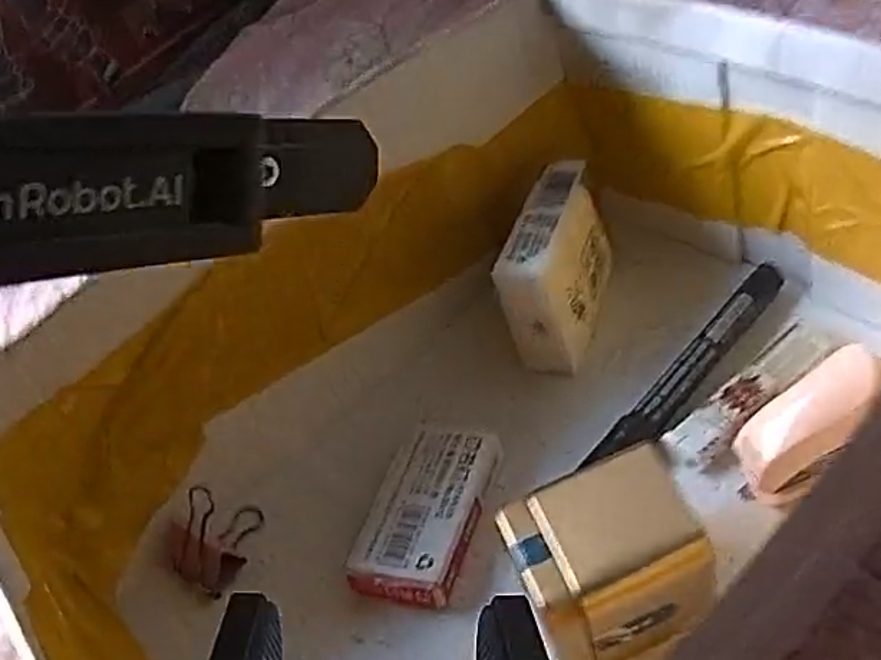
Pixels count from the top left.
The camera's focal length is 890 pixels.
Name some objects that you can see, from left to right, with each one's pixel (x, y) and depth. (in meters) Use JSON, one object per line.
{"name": "red white small box", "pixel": [412, 545], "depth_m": 0.300}
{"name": "black marker pen", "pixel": [665, 402], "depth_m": 0.314}

